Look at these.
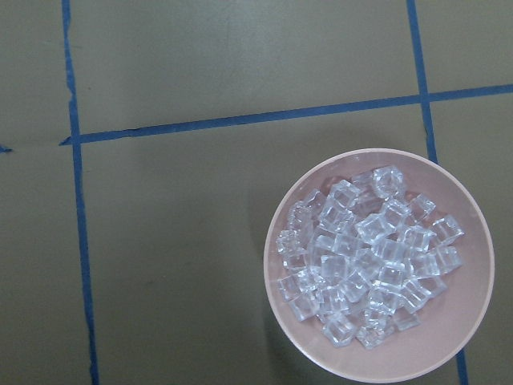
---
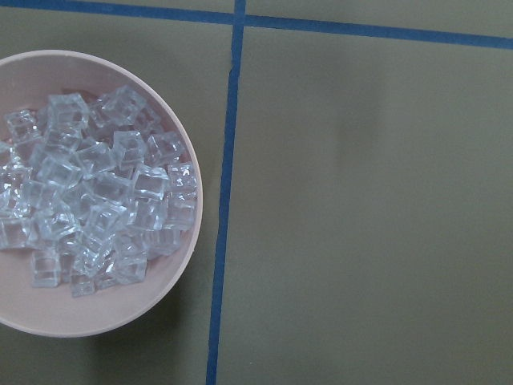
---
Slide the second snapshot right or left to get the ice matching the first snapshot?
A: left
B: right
B
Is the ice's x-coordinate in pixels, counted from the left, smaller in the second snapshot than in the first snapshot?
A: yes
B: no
A
